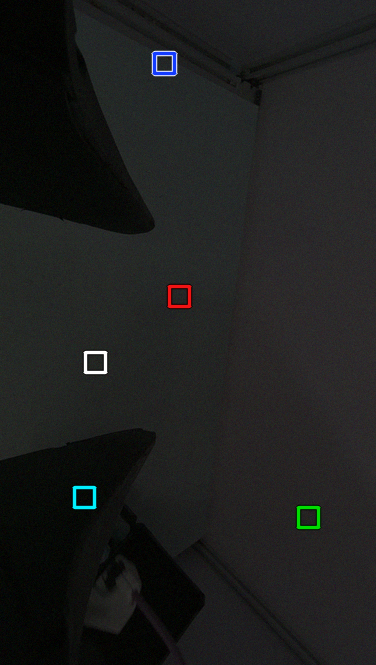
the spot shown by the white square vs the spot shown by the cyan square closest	the spot shown by the cyan square
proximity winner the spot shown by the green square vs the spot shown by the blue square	the spot shown by the blue square
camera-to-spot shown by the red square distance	0.670 m
